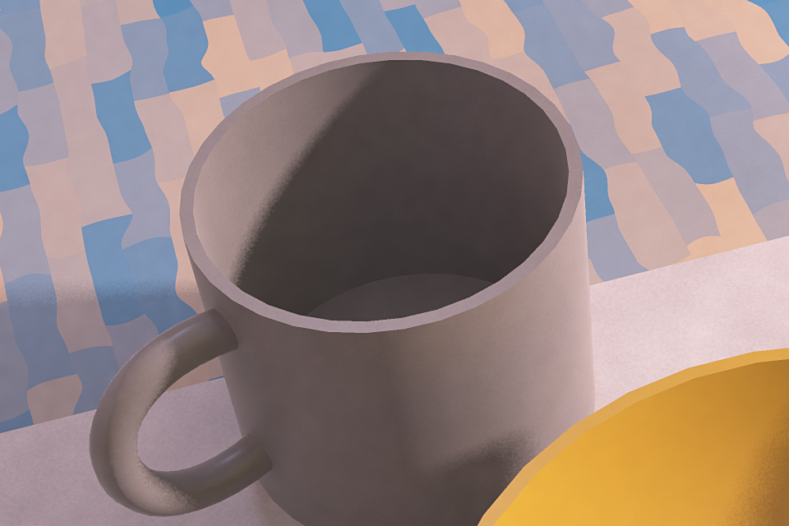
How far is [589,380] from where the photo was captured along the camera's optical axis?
0.393 metres

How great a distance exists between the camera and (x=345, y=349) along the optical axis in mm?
338

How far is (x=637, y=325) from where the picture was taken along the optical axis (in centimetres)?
42.6

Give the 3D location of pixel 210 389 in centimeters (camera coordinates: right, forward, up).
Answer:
(-4.6, 42.8, -3.2)

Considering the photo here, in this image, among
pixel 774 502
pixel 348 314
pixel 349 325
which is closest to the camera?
pixel 349 325

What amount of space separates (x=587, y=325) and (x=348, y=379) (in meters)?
0.064

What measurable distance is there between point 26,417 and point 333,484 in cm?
9.8

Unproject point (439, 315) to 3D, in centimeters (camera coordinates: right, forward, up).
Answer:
(0.9, 33.4, -1.0)

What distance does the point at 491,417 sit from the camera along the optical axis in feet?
1.179

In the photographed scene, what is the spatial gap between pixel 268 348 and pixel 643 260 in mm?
132

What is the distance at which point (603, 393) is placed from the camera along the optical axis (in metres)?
0.412

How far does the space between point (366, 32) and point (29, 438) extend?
6.77 inches

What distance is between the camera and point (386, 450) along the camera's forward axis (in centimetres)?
36.0

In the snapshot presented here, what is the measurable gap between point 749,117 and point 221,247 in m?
0.168

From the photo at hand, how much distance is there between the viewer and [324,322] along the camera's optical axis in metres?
0.336

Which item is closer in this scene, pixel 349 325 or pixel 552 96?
pixel 349 325

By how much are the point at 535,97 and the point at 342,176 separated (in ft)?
0.198

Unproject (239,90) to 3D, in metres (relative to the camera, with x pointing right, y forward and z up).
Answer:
(-0.047, 0.510, 0.052)

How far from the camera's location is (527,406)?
365 millimetres

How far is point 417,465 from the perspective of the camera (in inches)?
14.33

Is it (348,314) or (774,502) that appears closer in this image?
(774,502)

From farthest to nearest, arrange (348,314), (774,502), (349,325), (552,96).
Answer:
(552,96) > (348,314) > (774,502) > (349,325)
